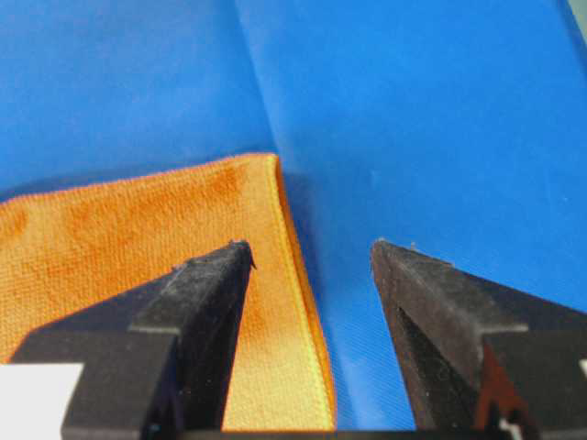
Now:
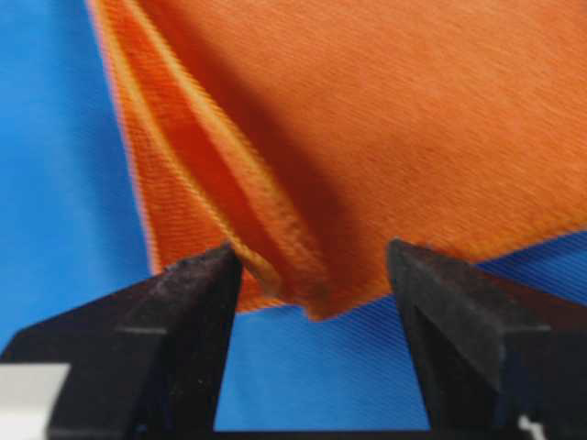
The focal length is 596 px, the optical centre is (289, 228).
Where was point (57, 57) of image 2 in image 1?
out of view
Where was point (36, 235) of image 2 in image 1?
out of view
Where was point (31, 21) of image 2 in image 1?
out of view
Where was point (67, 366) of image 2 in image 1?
on the gripper
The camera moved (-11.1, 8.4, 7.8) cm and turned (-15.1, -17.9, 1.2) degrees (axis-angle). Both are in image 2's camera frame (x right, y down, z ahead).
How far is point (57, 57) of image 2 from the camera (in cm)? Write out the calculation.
In image 1: out of view, so can't triangulate
Estimated depth ≈ 21.5 cm
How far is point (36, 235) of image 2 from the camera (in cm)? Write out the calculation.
In image 1: out of view, so can't triangulate
Estimated depth ≈ 21.4 cm
